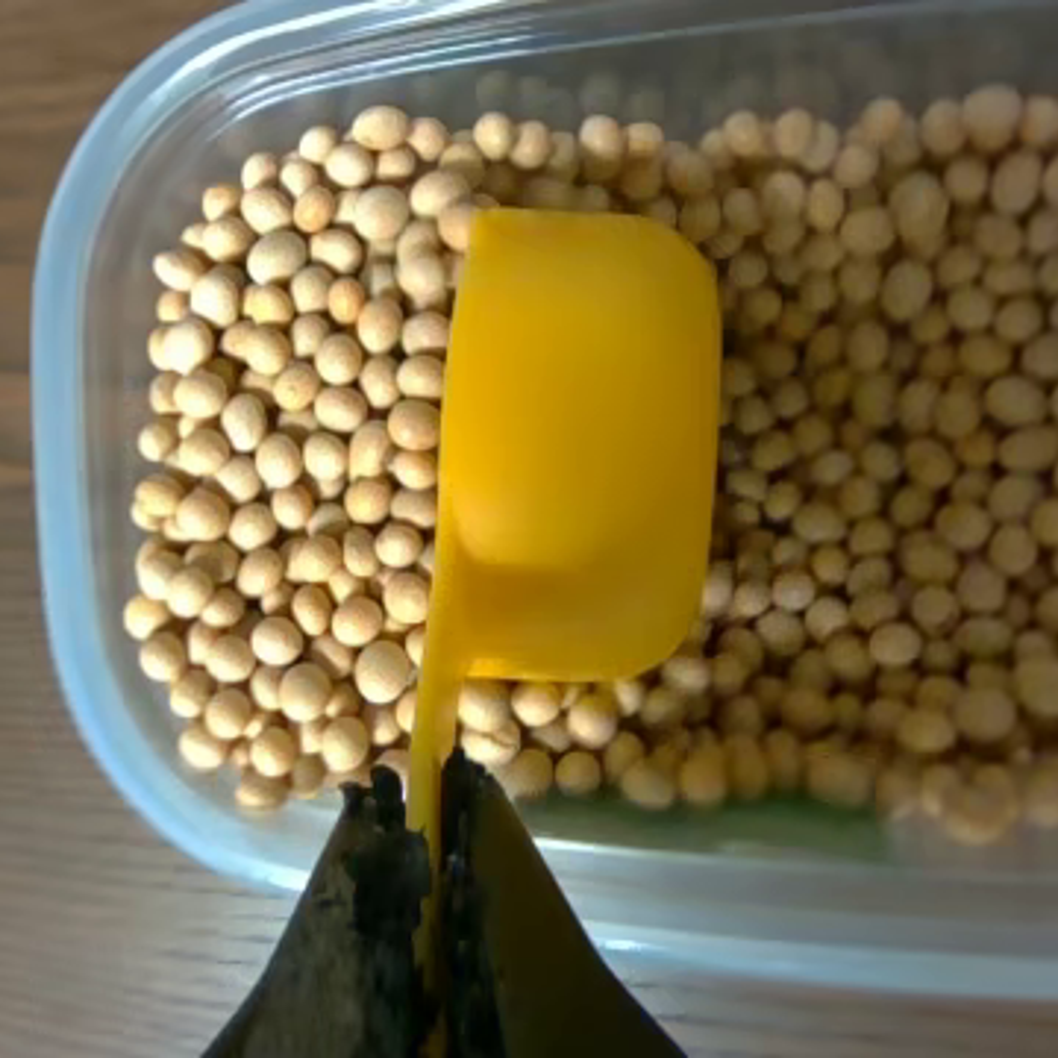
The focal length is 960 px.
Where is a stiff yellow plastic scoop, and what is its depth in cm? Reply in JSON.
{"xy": [577, 430], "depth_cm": 10.7}
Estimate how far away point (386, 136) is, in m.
0.13
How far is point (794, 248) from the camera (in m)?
0.13
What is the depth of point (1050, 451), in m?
0.12
